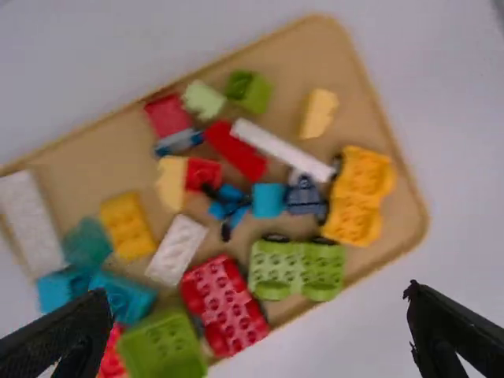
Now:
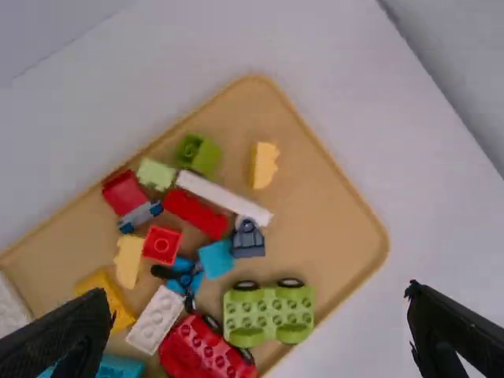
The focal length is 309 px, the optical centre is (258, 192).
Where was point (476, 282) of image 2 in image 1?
out of view
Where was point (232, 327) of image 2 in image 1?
[258, 279]
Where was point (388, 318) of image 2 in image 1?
hidden
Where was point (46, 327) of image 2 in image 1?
on the gripper
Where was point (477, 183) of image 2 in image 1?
out of view
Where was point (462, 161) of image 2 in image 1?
out of view
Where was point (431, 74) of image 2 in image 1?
out of view
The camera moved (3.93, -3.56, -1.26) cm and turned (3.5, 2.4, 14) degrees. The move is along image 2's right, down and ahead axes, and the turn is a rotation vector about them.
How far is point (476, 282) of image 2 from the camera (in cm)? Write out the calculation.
In image 1: out of view, so can't triangulate
Depth by eye ~ 38.9 cm
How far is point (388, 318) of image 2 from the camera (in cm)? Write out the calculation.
In image 1: hidden, so can't triangulate
Depth by eye ~ 36.6 cm
